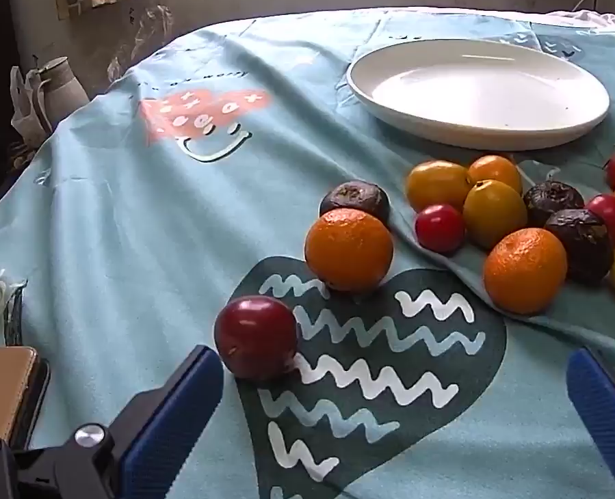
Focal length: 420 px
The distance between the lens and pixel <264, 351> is 182 mm.
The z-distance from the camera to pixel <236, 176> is 328 mm.
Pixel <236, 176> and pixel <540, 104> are 296 mm apart.
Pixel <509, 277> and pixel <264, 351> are 118 mm apart.
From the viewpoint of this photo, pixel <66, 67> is 889 mm away.
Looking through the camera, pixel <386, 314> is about 211 mm away.
